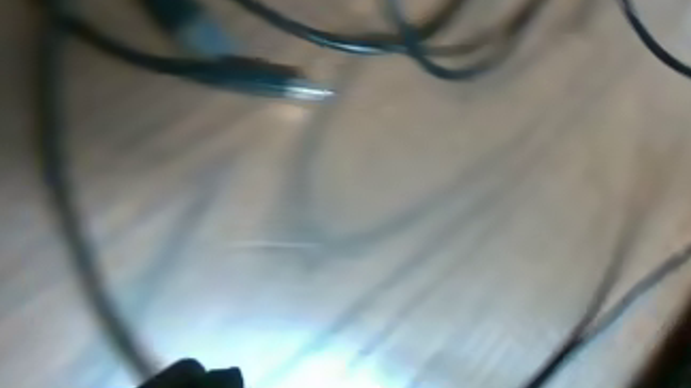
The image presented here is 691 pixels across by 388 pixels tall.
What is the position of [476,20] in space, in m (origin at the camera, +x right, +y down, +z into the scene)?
(0.057, -0.075, 0.292)

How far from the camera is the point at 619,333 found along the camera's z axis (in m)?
0.309

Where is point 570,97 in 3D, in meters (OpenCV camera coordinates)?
(0.103, -0.044, 0.305)

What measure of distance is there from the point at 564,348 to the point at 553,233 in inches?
2.02

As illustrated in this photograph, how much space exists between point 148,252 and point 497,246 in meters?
0.137

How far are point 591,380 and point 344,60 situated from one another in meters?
0.179

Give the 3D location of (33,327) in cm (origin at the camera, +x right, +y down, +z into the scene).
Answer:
(-9.6, 4.2, 24.0)

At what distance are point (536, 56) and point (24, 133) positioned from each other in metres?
0.200

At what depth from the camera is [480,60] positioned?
0.958 feet

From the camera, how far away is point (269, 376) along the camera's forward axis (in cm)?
26.1

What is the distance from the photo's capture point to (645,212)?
0.316m

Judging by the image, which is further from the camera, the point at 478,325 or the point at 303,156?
the point at 478,325

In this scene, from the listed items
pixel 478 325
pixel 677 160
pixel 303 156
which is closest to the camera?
pixel 303 156

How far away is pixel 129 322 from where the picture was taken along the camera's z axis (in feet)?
0.814

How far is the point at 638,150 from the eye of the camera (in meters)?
0.317

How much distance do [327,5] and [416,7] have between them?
0.038 metres

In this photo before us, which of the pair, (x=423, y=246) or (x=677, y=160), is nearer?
(x=423, y=246)

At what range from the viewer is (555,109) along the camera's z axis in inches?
11.92

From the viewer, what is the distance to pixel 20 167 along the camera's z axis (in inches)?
9.43

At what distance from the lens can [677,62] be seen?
0.326m

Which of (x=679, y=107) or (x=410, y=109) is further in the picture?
(x=679, y=107)

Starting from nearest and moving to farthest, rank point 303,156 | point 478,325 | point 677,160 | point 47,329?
point 47,329 < point 303,156 < point 478,325 < point 677,160

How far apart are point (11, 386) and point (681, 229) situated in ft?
0.931
